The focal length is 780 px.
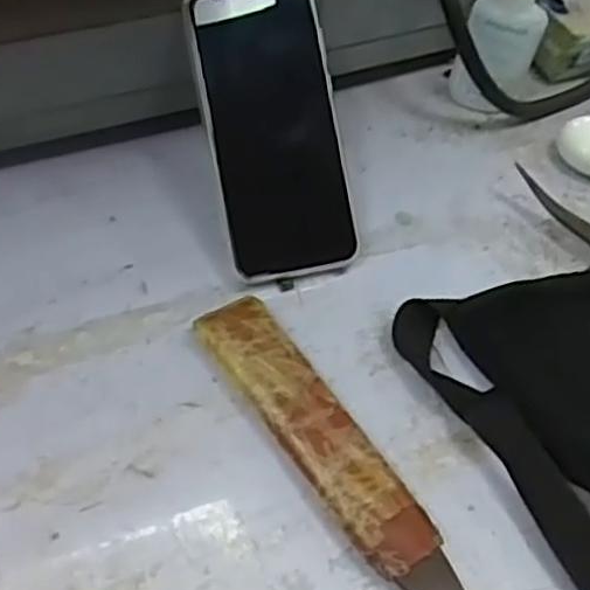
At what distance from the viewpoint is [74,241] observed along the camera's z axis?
0.439 m

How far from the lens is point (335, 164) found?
1.465 feet

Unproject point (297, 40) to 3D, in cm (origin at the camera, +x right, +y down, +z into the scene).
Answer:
(0.1, -14.4, 43.9)

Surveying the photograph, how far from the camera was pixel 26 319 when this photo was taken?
408 mm

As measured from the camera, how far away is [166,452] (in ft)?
1.218

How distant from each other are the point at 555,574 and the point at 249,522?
141 millimetres

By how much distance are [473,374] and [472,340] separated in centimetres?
1.8

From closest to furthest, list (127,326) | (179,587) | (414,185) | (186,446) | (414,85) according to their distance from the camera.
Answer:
(179,587)
(186,446)
(127,326)
(414,185)
(414,85)

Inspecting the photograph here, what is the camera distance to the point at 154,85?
441 millimetres

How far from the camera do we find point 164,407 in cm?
38.6

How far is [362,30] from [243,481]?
29.7cm

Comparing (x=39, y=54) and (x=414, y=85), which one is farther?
(x=414, y=85)

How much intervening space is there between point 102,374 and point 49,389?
1.06 inches

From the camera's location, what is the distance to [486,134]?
0.537 m

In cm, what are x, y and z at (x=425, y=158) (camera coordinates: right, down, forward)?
(8.6, -9.0, 51.7)

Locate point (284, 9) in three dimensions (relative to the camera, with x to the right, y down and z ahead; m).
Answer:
(-0.006, -0.159, 0.433)

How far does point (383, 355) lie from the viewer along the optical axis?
1.380 feet

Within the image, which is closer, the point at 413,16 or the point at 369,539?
the point at 369,539

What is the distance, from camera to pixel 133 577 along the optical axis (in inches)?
13.16

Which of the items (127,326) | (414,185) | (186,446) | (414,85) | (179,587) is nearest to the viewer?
(179,587)

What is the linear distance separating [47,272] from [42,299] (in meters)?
0.018

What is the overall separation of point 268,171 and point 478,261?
13.7 centimetres
